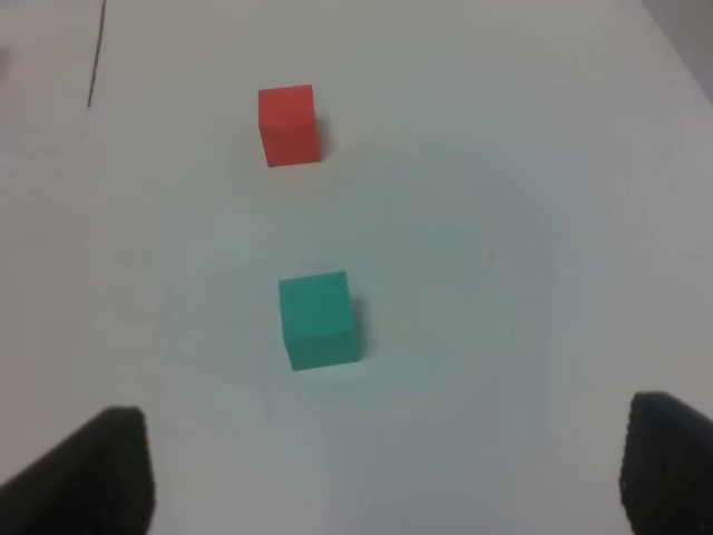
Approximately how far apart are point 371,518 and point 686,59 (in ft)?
1.552

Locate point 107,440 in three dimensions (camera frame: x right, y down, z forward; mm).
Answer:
(-38, 26, 103)

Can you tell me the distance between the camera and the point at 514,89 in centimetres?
56.7

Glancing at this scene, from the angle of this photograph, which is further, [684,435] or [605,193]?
[605,193]

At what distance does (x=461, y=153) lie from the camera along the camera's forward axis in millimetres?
521

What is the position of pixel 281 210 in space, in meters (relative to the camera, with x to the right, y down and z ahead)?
(-0.056, -0.042, 0.490)

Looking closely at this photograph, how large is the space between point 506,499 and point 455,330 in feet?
0.349

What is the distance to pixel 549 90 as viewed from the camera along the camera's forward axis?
56.5 cm

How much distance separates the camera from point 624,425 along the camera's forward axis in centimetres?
38.1

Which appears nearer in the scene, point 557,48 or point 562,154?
point 562,154

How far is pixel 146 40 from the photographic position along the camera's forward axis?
624 millimetres

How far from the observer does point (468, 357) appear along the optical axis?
0.410 metres

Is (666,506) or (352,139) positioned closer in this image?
(666,506)

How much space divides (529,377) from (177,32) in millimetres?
450

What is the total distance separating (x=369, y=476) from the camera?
366 mm

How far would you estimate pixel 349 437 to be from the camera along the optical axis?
0.380 meters

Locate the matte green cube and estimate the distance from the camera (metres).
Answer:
[320,321], 0.380 metres

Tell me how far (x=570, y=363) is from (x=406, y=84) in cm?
28.6
